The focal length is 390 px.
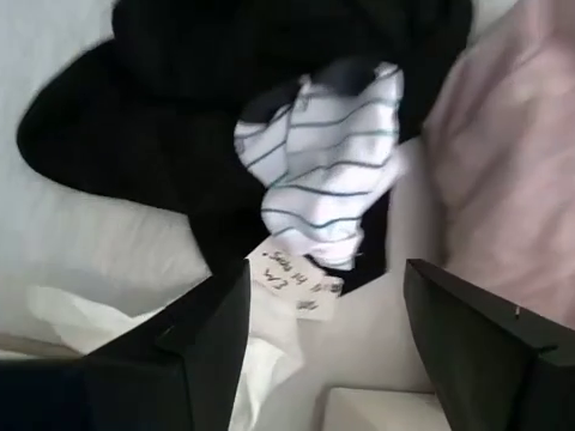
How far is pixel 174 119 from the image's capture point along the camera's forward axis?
0.238 m

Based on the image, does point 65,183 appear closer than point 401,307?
Yes

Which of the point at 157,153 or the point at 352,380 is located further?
the point at 352,380

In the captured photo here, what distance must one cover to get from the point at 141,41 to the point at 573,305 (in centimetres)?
31.8

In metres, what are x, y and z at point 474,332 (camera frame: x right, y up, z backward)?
(0.035, -0.022, -0.071)

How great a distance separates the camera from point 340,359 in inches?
12.08

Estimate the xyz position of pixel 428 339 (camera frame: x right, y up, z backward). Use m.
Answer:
(0.033, -0.029, -0.090)

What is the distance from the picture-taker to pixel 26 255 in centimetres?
24.3

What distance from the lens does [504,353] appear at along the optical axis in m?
0.063

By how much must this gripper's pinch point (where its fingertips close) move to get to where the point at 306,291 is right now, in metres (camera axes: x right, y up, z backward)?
(0.003, -0.038, -0.183)

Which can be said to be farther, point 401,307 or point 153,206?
point 401,307

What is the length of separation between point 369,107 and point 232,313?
179mm

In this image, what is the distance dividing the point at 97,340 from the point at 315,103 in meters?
0.208

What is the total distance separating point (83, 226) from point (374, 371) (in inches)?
9.60

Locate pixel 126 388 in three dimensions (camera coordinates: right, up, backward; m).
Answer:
(-0.018, -0.019, -0.043)

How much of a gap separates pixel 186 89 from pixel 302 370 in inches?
8.52

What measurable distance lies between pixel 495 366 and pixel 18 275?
0.269m

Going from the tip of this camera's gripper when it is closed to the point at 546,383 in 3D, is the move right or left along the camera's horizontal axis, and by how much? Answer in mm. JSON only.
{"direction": "right", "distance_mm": 26}

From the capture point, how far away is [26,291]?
0.244 metres

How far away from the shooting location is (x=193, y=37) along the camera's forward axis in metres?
0.227

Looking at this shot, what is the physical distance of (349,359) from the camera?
1.013 ft

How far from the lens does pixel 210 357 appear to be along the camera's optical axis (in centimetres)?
7.1

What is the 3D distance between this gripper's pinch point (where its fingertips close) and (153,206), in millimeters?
164

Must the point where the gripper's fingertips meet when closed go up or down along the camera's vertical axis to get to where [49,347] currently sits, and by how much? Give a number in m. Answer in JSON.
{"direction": "down", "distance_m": 0.066}

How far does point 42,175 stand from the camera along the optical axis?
0.771 ft
